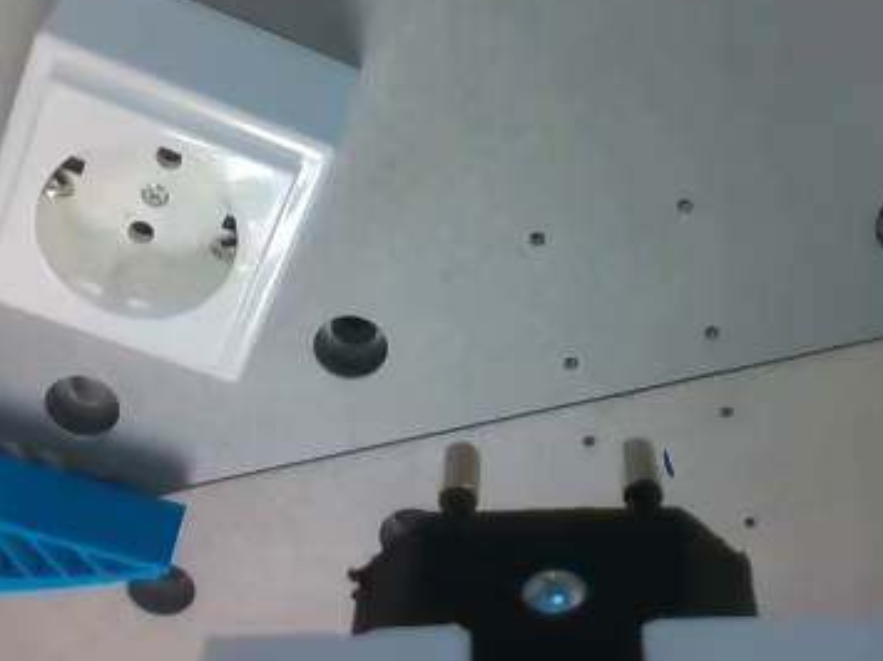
For the white socket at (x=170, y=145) to be deleted by the crop, which half of the frame should be trimmed off, left or right?
left
If the centre marker had to be moved to sit on the white socket, should the marker go left or right?
left
